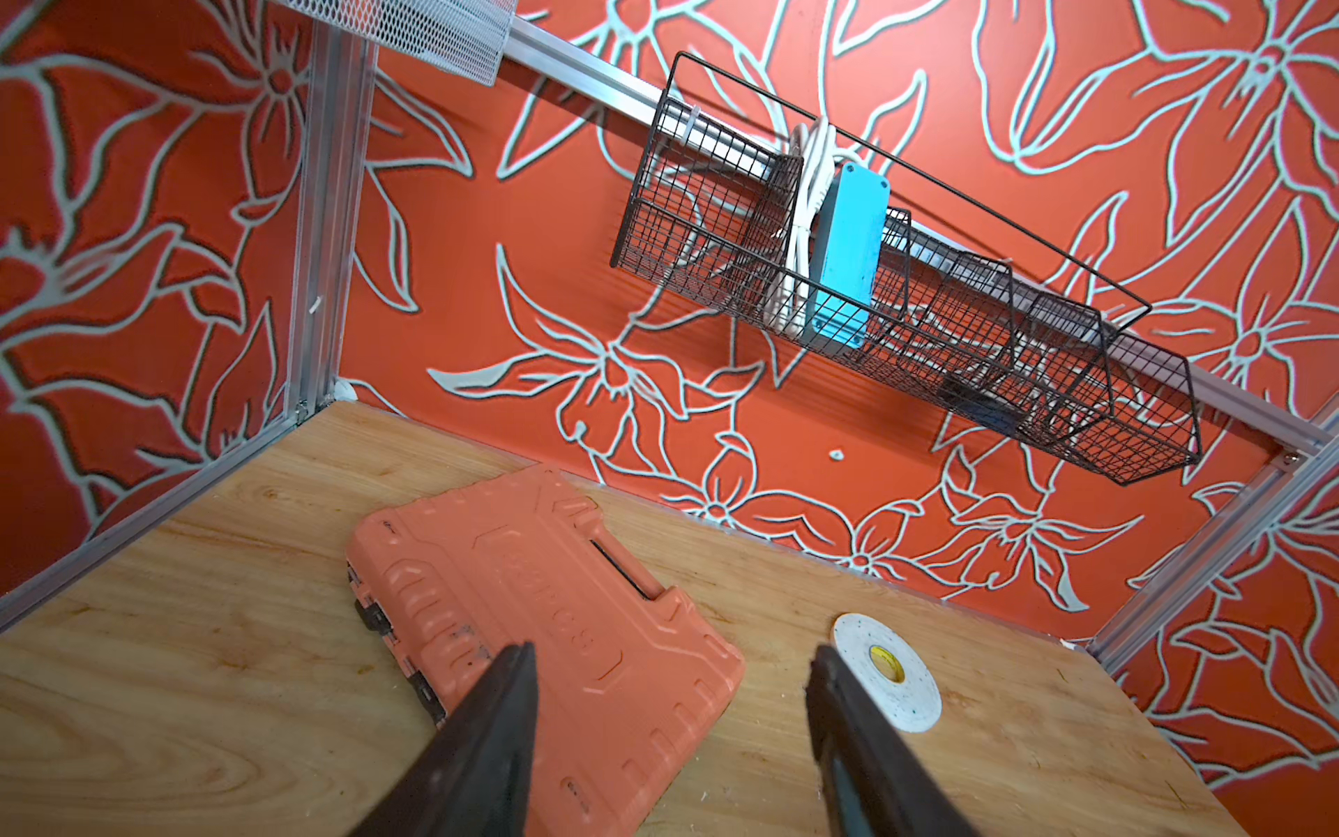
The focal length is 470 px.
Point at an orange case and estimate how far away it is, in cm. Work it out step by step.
Pixel: (490, 565)
Opposite edges: (442, 494), (667, 786)
Span in pixels = sqrt((667 - 442)^2 + (786 - 494)^2) = 369 px
Physical span: about 26.0 cm
Distance = focal length * physical span / span in pixels = 470 * 26.0 / 369 = 33.1 cm
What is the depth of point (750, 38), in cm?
43.4
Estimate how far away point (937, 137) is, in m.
0.471
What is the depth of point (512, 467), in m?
0.549
